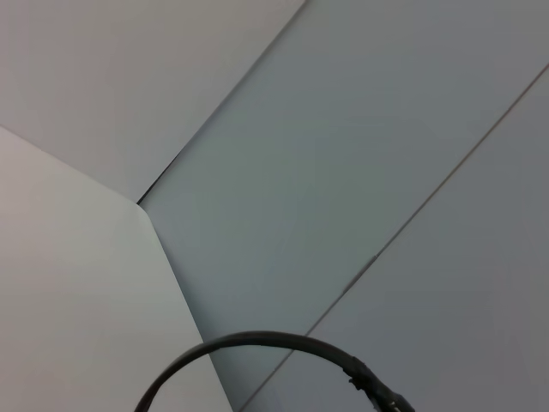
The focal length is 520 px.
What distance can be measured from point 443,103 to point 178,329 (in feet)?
1.19

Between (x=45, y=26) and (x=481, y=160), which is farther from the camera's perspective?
(x=45, y=26)

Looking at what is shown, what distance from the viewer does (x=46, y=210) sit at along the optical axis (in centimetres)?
56.6

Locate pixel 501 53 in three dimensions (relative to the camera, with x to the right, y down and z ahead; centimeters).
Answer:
(21.3, -14.8, 50.6)

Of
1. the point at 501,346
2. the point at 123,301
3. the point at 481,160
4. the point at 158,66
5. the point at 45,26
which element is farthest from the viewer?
the point at 158,66

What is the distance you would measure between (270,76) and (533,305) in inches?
18.39

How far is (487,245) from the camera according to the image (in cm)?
43.6

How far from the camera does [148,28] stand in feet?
2.22

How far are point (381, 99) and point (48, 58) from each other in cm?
40.8

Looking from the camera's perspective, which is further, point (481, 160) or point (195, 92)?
point (195, 92)

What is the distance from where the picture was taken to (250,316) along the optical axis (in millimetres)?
575

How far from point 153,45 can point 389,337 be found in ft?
1.57

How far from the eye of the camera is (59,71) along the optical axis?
2.163 feet

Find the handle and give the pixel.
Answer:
[259,341]

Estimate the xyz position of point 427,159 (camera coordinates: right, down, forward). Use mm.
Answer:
(145, -47, 512)

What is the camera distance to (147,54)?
69.2 centimetres

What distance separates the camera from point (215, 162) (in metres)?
0.73

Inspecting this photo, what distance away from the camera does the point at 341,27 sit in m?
0.67
